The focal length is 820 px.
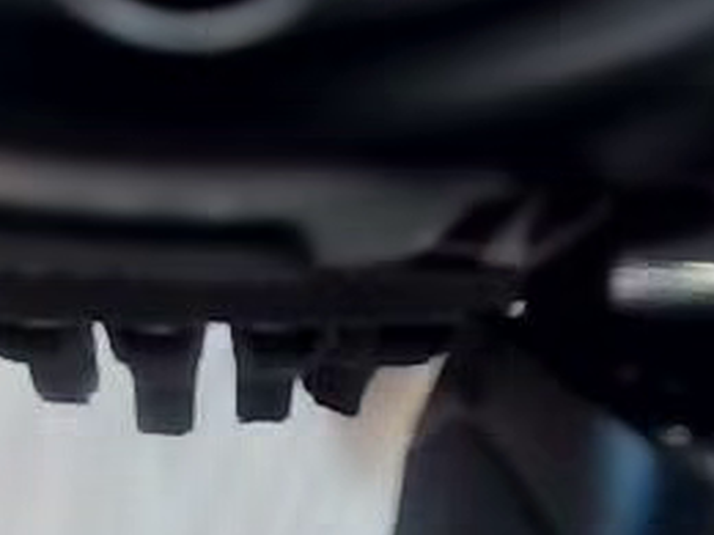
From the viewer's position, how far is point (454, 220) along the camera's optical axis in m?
0.049

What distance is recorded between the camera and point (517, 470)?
59 mm

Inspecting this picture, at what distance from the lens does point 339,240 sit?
0.047m

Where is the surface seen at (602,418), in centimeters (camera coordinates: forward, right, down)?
(5.5, 1.6, 1.0)

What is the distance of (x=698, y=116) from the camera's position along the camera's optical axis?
0.057m

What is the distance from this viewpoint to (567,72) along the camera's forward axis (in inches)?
1.85

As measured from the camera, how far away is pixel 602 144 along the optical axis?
0.051m

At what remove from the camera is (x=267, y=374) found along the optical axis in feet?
0.333

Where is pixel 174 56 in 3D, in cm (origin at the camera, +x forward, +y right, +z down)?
(4.0, -0.9, -0.9)

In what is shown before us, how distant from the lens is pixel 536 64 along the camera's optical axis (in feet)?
0.151

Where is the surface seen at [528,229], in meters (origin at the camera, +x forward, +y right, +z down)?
(0.051, 0.010, -0.002)

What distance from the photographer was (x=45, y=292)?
50mm

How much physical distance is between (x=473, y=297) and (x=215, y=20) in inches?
0.93
